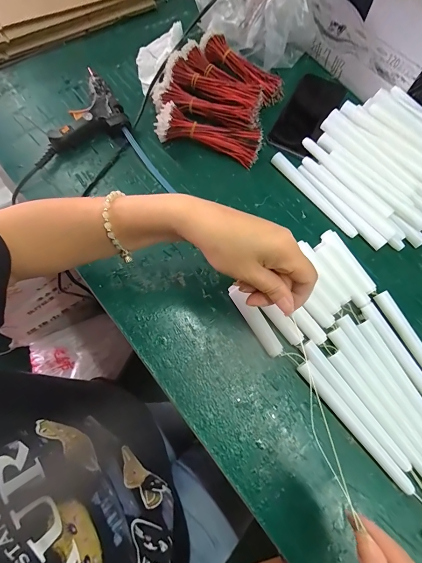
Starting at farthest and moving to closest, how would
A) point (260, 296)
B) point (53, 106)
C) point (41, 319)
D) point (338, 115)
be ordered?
point (41, 319), point (53, 106), point (338, 115), point (260, 296)

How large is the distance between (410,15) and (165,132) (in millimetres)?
319

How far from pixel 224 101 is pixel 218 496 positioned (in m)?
0.576

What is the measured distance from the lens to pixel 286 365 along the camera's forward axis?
336 mm

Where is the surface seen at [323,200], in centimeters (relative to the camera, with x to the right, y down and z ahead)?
(14.8, -10.7, 40.4)

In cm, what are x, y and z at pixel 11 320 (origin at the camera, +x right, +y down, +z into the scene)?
(-54.1, 10.6, 83.1)

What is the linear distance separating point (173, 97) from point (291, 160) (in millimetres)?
186

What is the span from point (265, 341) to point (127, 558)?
227 mm

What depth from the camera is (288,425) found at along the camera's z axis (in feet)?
1.032

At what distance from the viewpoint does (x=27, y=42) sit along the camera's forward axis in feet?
1.557

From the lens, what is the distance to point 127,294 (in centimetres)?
35.5

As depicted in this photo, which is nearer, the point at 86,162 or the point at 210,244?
the point at 210,244

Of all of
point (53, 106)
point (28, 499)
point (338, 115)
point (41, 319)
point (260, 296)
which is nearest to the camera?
point (28, 499)

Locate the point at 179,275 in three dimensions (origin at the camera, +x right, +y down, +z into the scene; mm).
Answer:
(-38, -7, 365)

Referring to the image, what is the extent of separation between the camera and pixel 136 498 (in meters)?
0.366

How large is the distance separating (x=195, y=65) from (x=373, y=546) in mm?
556

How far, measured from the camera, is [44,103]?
458 mm

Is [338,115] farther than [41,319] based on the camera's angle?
No

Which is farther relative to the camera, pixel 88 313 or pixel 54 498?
pixel 88 313

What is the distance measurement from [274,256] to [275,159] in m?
0.231

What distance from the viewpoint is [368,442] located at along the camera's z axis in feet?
1.011

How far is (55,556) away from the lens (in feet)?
0.648

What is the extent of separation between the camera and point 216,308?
1.162ft
